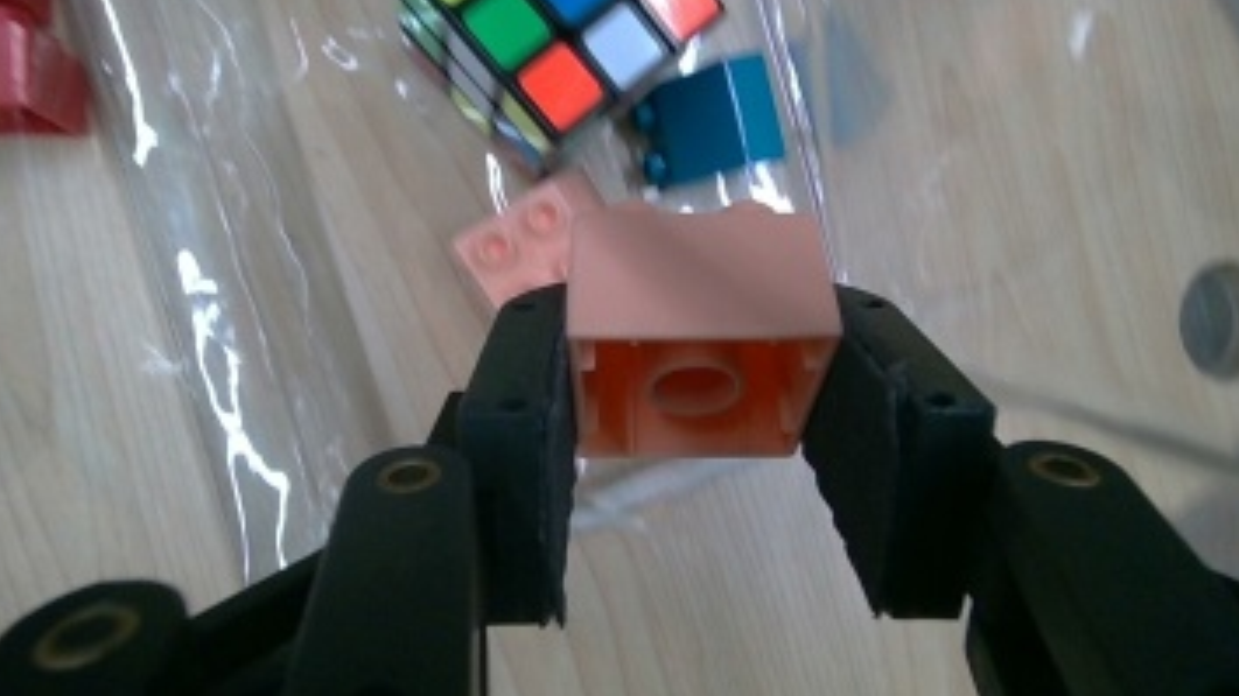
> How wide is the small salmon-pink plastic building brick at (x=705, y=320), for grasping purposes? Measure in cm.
3.0 cm.
